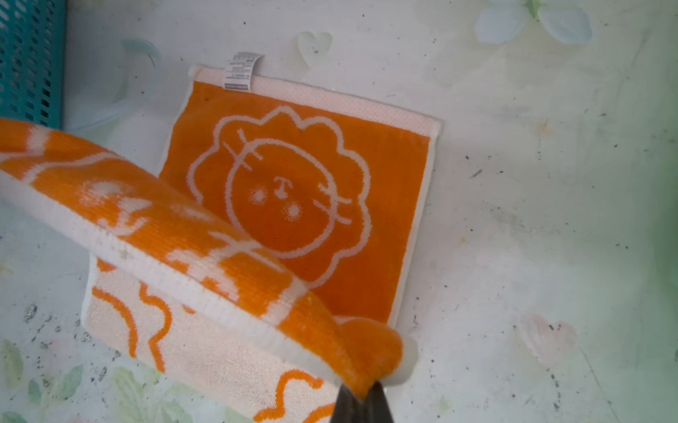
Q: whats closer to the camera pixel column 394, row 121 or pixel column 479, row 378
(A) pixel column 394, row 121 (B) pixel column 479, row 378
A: (B)
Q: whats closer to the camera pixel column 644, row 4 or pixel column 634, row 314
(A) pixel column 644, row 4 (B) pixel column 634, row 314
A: (B)
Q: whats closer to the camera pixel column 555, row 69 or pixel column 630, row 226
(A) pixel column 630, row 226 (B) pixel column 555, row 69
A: (A)
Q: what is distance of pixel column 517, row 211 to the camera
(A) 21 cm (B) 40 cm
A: (A)
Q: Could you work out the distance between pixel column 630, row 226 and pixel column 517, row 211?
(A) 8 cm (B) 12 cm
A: (A)
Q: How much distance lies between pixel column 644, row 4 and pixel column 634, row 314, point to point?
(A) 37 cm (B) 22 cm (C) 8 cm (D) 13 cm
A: (B)
